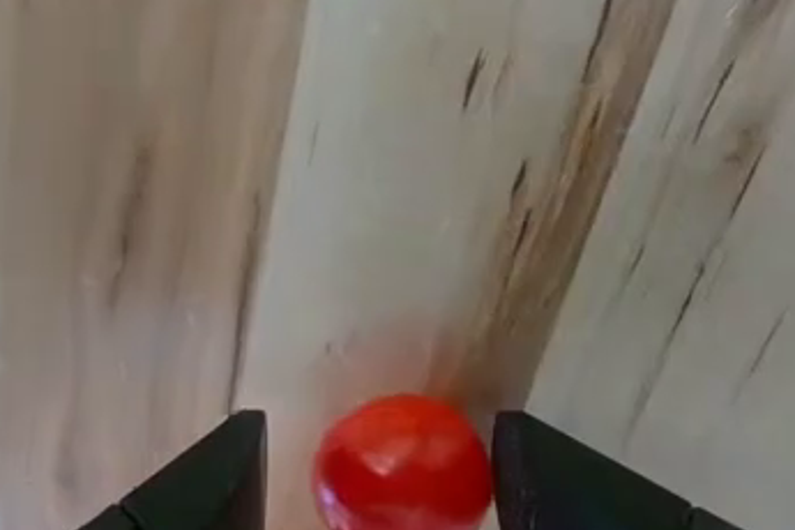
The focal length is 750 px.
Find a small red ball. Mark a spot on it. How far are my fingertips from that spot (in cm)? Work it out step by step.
Where the fingertips would meet: pixel (395, 451), depth ≈ 11.0 cm
Small red ball: pixel (399, 478), depth ≈ 10.4 cm
Ahead = object depth − fingertip depth = 10.4 − 11.0 = -0.6 cm
Right of the fingertips ≈ 0.0 cm
Down from the fingertips ≈ 0.3 cm
Total distance = √(ahead² + right² + down²) = √((-0.6)² + 0.0² + 0.3²) = 0.7 cm
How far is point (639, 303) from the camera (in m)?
0.105
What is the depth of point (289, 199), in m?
0.101
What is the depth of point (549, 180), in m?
0.098
